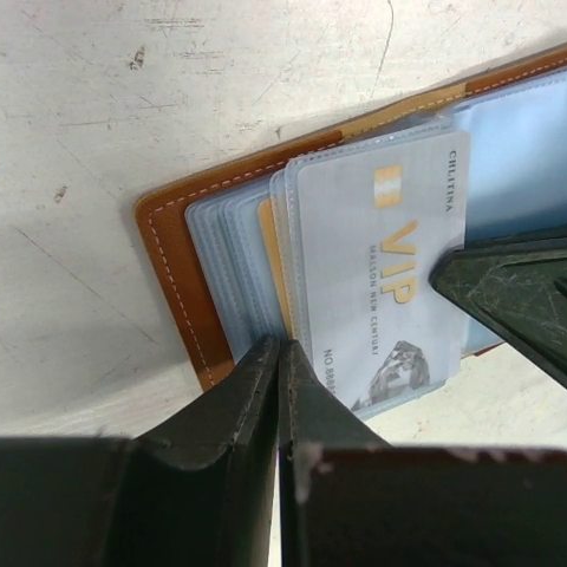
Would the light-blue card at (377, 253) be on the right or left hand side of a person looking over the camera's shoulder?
right
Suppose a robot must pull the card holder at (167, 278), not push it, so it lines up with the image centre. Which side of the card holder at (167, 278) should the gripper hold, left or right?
right
